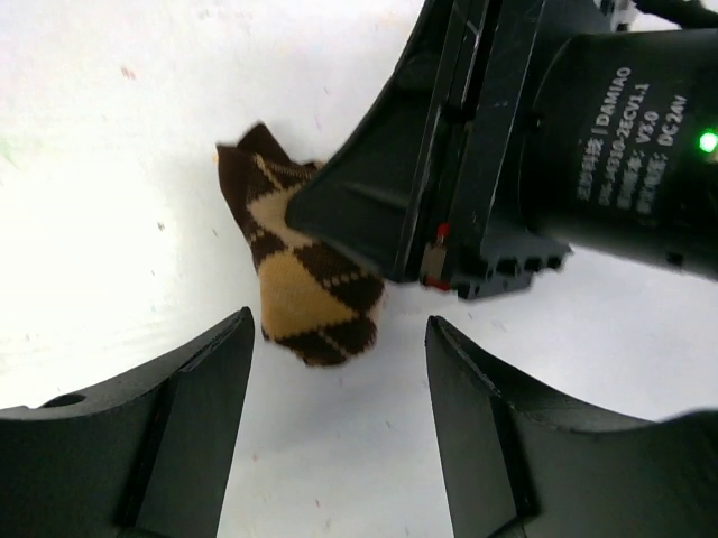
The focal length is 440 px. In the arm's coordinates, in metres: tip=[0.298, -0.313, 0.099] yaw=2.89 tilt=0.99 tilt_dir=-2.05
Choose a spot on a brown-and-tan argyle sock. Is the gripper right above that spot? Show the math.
Brown-and-tan argyle sock: at (320, 299)
Going straight down, the gripper lands at: (318, 319)
Offset right in the image ≈ 0.001 m
Offset up in the image ≈ 0.008 m
Image right, in the arm's axes = (cos(yaw), sin(yaw)) = (cos(2.89), sin(2.89)) = (-0.969, 0.249)
Image up, in the arm's axes = (-sin(yaw), cos(yaw)) = (-0.249, -0.969)
Move = offset right × image right + offset up × image up = 0.001 × (-0.969, 0.249) + 0.008 × (-0.249, -0.969) = (-0.003, -0.008) m
Target = tip + move = (0.298, -0.313) + (-0.003, -0.008) = (0.295, -0.321) m
Distance to move = √((-0.003)² + (-0.008)²) = 0.009 m
Lined up (within 0.02 m)? 0.009 < 0.02, so yes
